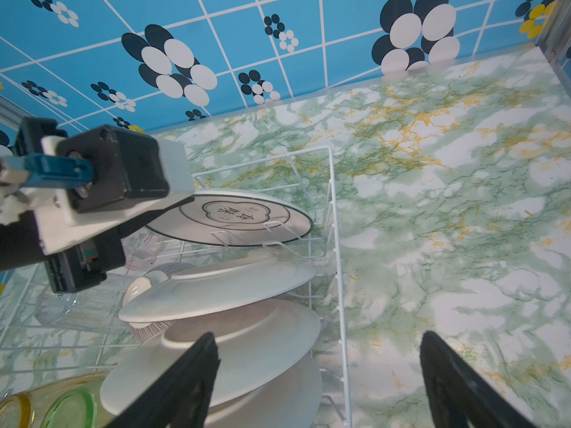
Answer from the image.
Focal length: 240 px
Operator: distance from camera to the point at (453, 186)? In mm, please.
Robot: 315 mm.
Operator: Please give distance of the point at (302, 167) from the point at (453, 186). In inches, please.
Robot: 9.7 in.
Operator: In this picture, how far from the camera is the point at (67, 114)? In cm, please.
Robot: 70.9 cm.
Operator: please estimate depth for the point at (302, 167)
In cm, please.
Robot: 43.8 cm.
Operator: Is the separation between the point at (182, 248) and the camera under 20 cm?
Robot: No.
